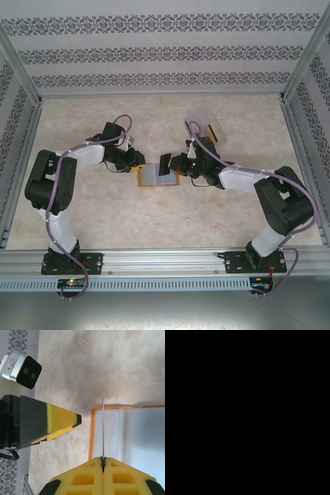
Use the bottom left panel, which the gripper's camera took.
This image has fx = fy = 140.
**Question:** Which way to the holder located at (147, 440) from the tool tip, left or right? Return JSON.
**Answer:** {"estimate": "right"}

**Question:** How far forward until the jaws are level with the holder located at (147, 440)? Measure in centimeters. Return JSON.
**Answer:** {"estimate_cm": 5.1}

